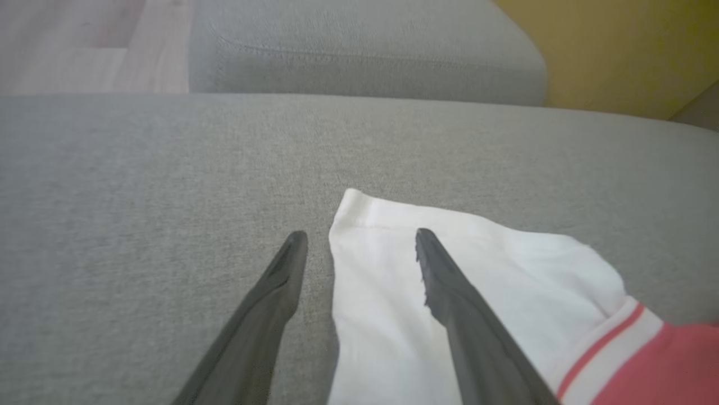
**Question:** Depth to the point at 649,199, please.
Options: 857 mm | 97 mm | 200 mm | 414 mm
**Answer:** 200 mm

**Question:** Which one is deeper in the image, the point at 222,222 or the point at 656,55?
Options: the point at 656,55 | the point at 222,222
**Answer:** the point at 656,55

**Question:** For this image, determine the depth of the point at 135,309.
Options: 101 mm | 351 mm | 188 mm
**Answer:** 101 mm

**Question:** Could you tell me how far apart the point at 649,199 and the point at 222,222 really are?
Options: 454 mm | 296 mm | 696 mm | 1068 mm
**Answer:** 296 mm

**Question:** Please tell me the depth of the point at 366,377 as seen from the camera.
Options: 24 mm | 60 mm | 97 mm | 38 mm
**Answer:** 97 mm

